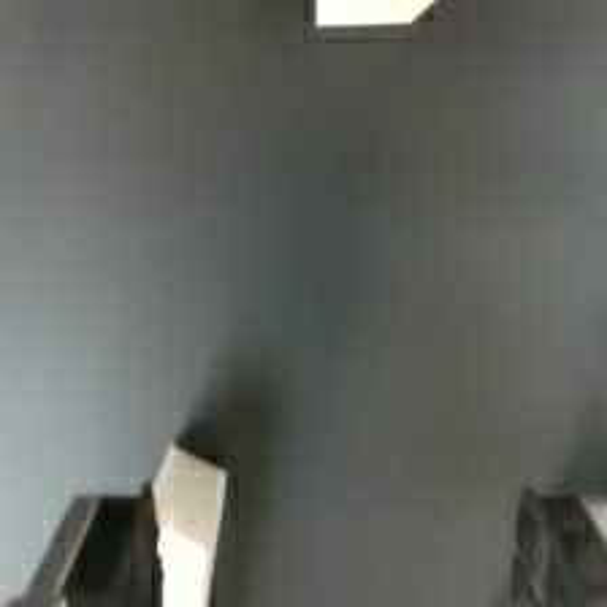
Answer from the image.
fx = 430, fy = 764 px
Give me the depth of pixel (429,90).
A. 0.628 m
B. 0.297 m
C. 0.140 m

C.

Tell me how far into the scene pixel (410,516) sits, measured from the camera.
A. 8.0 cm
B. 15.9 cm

B.

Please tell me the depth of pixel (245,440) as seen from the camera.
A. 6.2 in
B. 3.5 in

A.

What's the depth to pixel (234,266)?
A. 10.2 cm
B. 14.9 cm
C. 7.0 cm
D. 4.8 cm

B.

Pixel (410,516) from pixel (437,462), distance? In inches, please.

0.6 in

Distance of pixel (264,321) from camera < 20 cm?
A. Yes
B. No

A.

